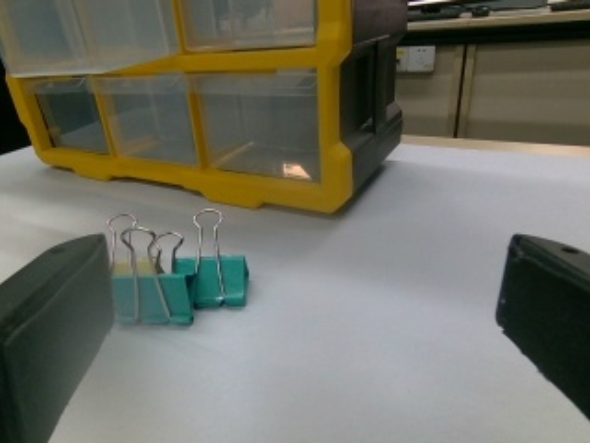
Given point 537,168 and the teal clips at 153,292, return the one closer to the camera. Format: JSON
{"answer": "teal clips at 153,292"}
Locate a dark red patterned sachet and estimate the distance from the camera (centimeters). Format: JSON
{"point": null, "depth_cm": null}
